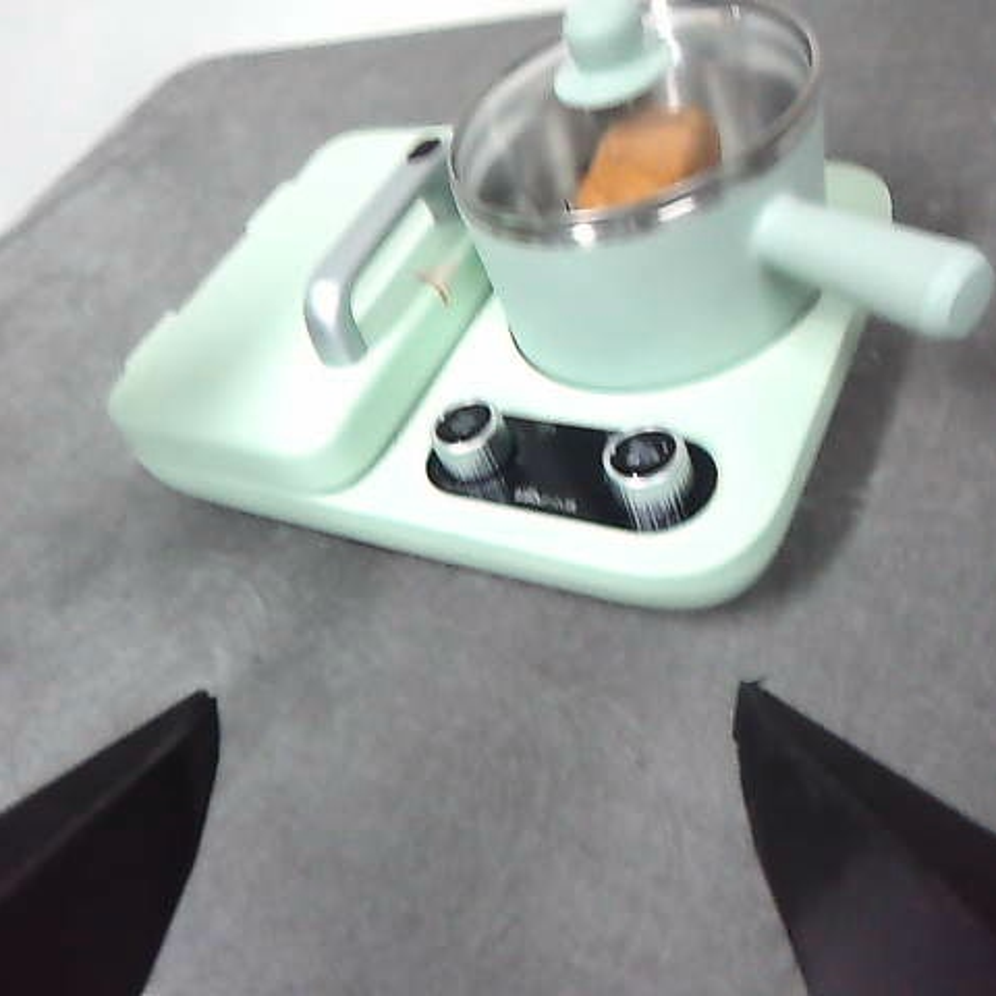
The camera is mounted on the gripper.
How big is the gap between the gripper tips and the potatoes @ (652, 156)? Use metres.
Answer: Something like 0.310 metres.
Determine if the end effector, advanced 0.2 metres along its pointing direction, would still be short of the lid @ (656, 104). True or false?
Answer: True
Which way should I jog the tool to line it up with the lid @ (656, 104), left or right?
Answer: That's right.
